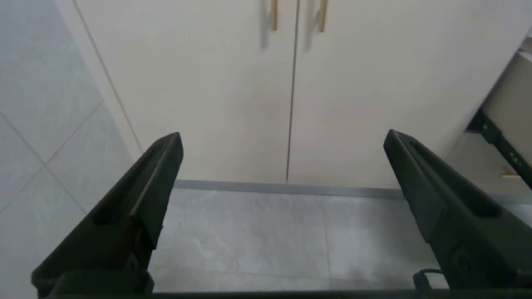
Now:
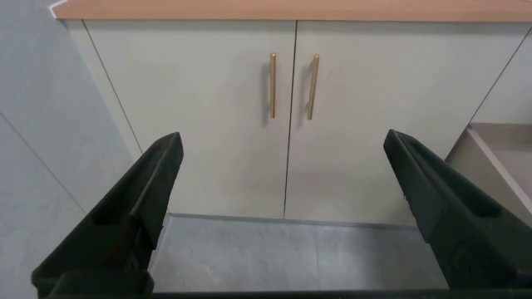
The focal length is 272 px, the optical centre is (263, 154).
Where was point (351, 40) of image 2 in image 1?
out of view
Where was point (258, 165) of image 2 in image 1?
[256, 109]
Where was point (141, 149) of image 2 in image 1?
[116, 89]
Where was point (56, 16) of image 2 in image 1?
out of view
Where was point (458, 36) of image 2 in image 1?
out of view
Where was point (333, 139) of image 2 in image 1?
[348, 70]
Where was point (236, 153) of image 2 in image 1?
[229, 91]
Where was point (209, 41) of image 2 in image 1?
out of view
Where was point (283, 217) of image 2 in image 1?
[286, 182]
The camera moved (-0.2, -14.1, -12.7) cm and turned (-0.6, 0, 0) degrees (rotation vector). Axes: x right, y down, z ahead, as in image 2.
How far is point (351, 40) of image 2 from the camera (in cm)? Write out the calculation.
Match in image 1: out of view, so can't triangulate
Depth by eye ≈ 49.6 cm
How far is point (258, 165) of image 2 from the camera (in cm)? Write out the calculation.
Match in image 1: (256, 109)
Lens distortion: small
Corrected for the turn = (256, 109) rotated by (0.6, 0, 0) degrees = (256, 106)
Parallax in y = 106 − 165 = -59 px
Pixels from centre = 106 − 154 = -48 px
Depth = (focal length × move down − pixels from centre × move ahead) ÷ parallax = (272 × (-14.1) − (-48) × (-12.7)) ÷ (-59) = (-3835.2 − 609.6) ÷ (-59) = -4444.8 ÷ (-59) = 75.3 cm
